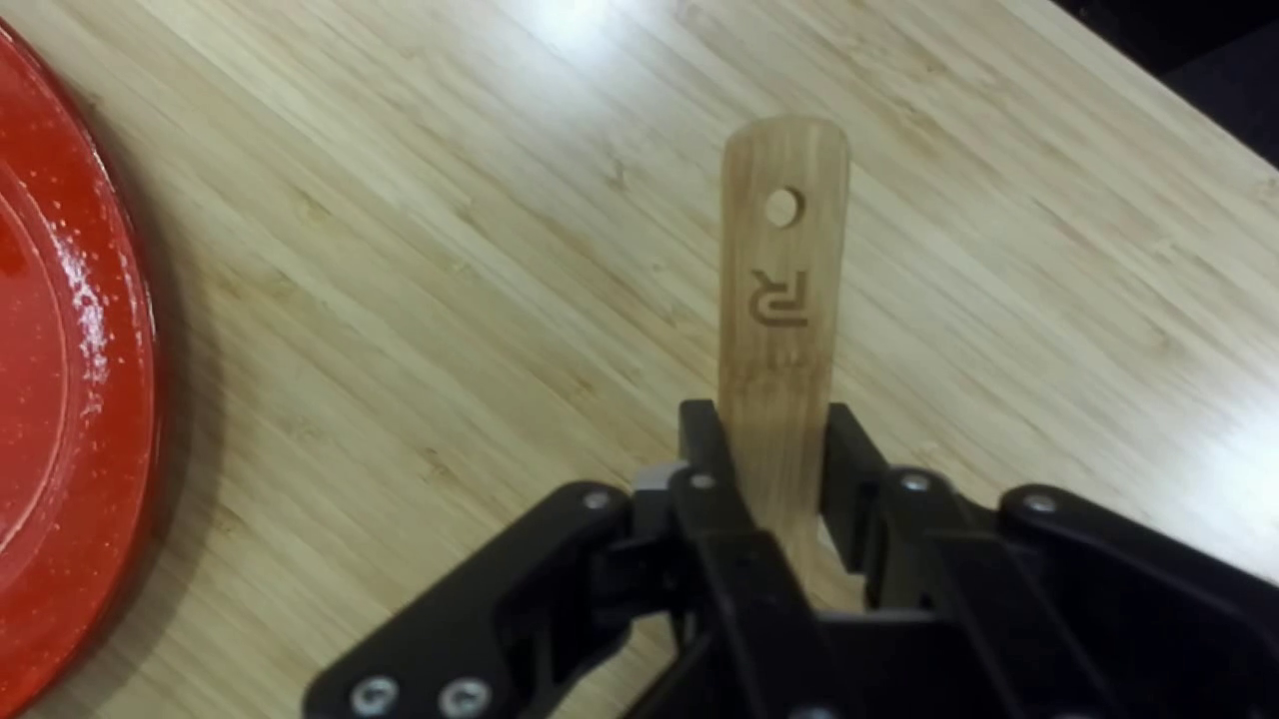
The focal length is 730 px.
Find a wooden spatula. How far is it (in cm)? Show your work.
Position in the image: (783, 178)
Edges: (721, 344), (832, 351)
Apparent size = √((832 − 721)² + (351 − 344)²) = 111 px
Physical size ≈ 2.2 cm
Depth = focal length × physical size / apparent size = 730 × 2.2 / 111 = 14.5 cm
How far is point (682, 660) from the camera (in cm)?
9.0
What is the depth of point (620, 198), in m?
0.215
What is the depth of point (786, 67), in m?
0.208
